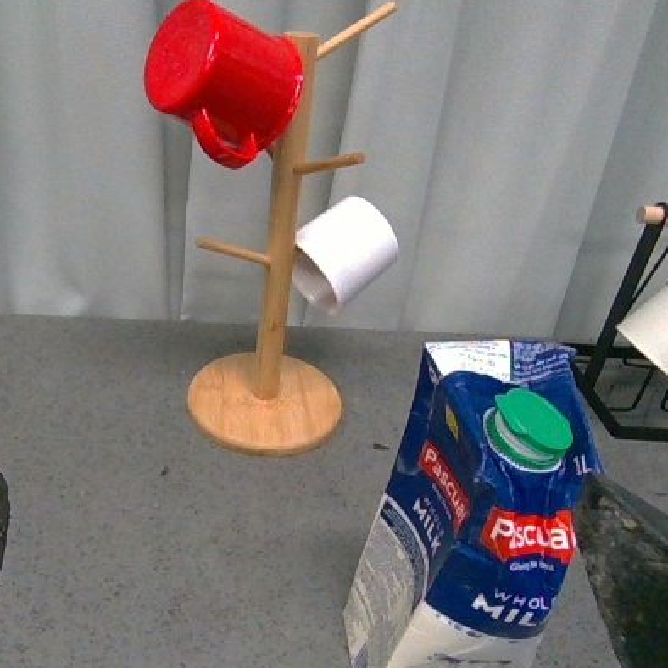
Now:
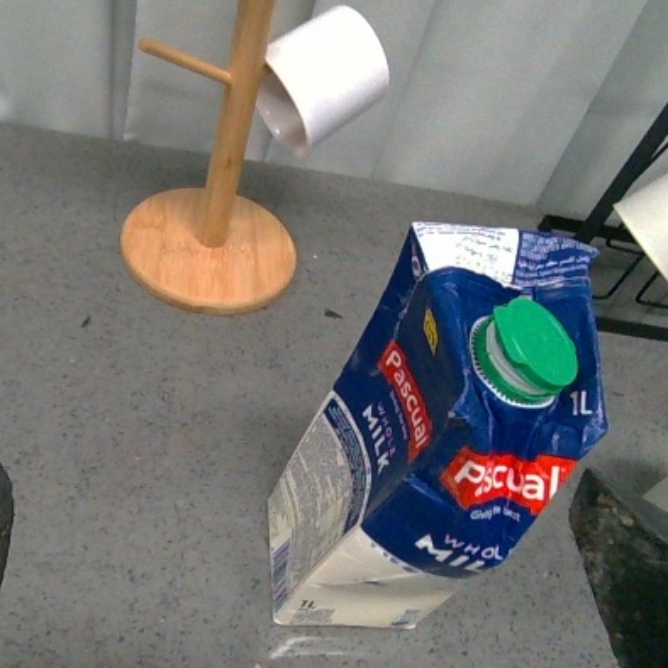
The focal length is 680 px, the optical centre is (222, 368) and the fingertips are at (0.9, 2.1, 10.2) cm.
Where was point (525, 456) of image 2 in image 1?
[547, 514]
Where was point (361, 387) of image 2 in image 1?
[408, 486]
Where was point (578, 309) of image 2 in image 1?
[567, 394]
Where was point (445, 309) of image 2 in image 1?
[459, 402]
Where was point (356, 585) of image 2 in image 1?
[432, 666]
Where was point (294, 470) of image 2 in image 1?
[362, 576]
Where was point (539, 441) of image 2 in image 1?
[555, 500]
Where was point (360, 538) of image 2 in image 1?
[425, 611]
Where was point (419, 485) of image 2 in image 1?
[465, 549]
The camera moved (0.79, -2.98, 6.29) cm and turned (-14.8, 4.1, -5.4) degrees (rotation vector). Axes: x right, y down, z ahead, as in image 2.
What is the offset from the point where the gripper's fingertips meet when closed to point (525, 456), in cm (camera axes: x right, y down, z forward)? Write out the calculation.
Match in image 1: (547, 514)
Lens distortion: small
Corrected for the turn = (547, 514) rotated by (14.8, -4.1, 5.4) degrees = (475, 361)
Disparity in y = 361 − 456 = -95 px
Pixels from centre = 361 − 368 = -7 px
Depth = (focal length × move down − pixels from centre × move ahead) / disparity = (680 × (-2.98) − (-7) × 6.29) / (-95) = (-2026.4 − (-44.03)) / (-95) = -1982.37 / (-95) = 20.9 cm
Right of the camera = (x − centre x) × depth / focal length = (525 − 222) × 20.9 / 680 = 9.3 cm
Down from the camera = (y − centre y) × depth / focal length = (456 − 368) × 20.9 / 680 = 2.7 cm
From the fingertips = (right, down, depth) − fingertips = (9.3, 2.7, 20.9) − (0.9, 2.1, 10.2) = (8.4, 0.6, 10.7) cm
Would closing now pinch that exact spot? no
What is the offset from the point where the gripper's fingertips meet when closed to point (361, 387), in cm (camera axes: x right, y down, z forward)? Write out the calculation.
Match in image 1: (408, 486)
Lens distortion: small
Corrected for the turn = (408, 486) rotated by (14.8, -4.1, 5.4) degrees = (351, 323)
Disparity in y = 323 − 387 = -64 px
Pixels from centre = 323 − 368 = -45 px
Depth = (focal length × move down − pixels from centre × move ahead) / disparity = (680 × (-2.98) − (-45) × 6.29) / (-64) = (-2026.4 − (-283.05)) / (-64) = -1743.35 / (-64) = 27.2 cm
Right of the camera = (x − centre x) × depth / focal length = (361 − 222) × 27.2 / 680 = 5.6 cm
Down from the camera = (y − centre y) × depth / focal length = (387 − 368) × 27.2 / 680 = 0.8 cm
From the fingertips = (right, down, depth) − fingertips = (5.6, 0.8, 27.2) − (0.9, 2.1, 10.2) = (4.7, -1.3, 17.0) cm
Would closing now pinch that exact spot? no
